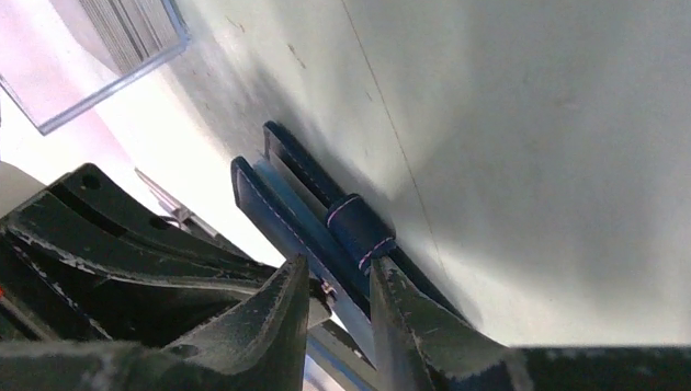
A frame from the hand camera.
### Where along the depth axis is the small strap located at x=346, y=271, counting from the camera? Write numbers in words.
Sixteen centimetres.

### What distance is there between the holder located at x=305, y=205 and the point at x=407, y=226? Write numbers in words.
Five centimetres.

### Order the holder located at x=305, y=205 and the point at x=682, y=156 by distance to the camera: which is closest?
The point at x=682, y=156.

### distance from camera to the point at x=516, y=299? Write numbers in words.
Twelve centimetres.

